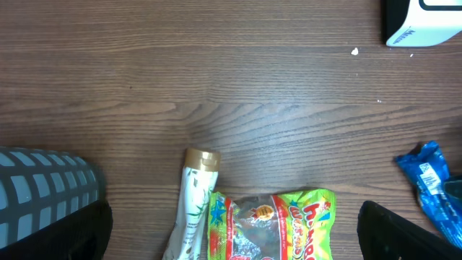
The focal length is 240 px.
Do you think the gold cap at (203, 159) is too wide for the gripper fingers if they open to 60 mm? (yes/no) Answer: no
When the Oreo packet at (424, 165) is moved to the gold cap at (203, 159), does it go right or left in the photo? Answer: left
